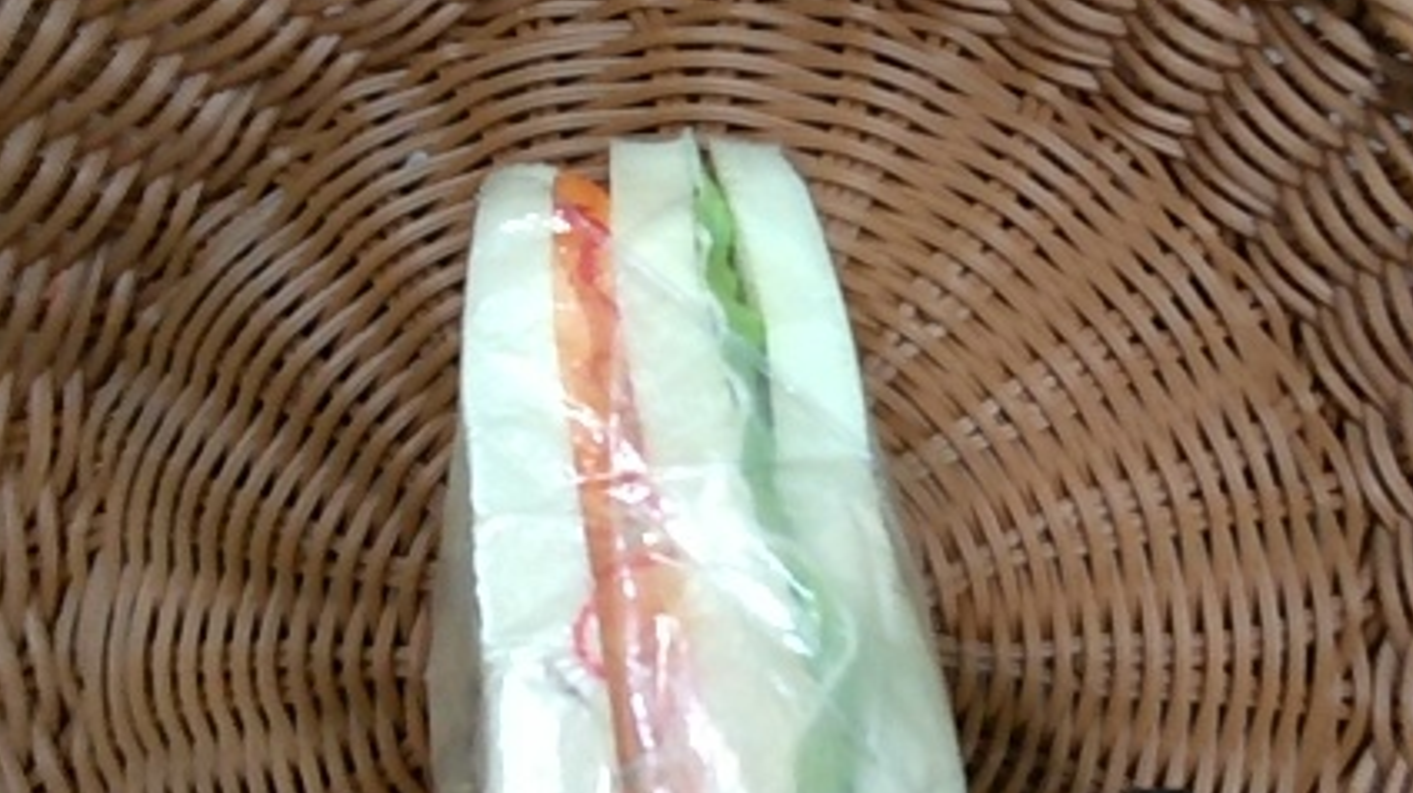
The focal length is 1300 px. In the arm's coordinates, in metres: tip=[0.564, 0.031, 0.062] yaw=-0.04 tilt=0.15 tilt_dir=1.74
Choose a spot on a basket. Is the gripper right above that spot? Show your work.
Basket: at (1324, 358)
Spot straight below the gripper: (737, 752)
Offset right in the image ≈ 0.091 m
Offset up in the image ≈ 0.048 m
Image right, in the arm's axes = (cos(yaw), sin(yaw)) = (cos(-0.04), sin(-0.04)) = (0.999, -0.040)
Image up, in the arm's axes = (-sin(yaw), cos(yaw)) = (0.040, 0.999)
Move = offset right × image right + offset up × image up = 0.091 × (0.999, -0.040) + 0.048 × (0.040, 0.999) = (0.093, 0.044) m
New position = tip + move = (0.564, 0.031) + (0.093, 0.044) = (0.657, 0.075) m
Length of the move = √(0.093² + 0.044²) = 0.103 m
Lined up (within 0.02 m)? 0.103 ≥ 0.02, so no
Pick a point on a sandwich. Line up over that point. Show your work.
Sandwich: at (698, 688)
Spot straight below the gripper: (737, 752)
Offset right in the image ≈ 0.000 m
Offset up in the image ≈ 0.019 m
Image right, in the arm's axes = (cos(yaw), sin(yaw)) = (cos(-0.04), sin(-0.04)) = (0.999, -0.040)
Image up, in the arm's axes = (-sin(yaw), cos(yaw)) = (0.040, 0.999)
Move = offset right × image right + offset up × image up = 0.000 × (0.999, -0.040) + 0.019 × (0.040, 0.999) = (0.001, 0.019) m
New position = tip + move = (0.564, 0.031) + (0.001, 0.019) = (0.565, 0.050) m
Length of the move = √(0.001² + 0.019²) = 0.019 m
Lined up to begin with (within 0.02 m)? 0.019 < 0.02, so yes
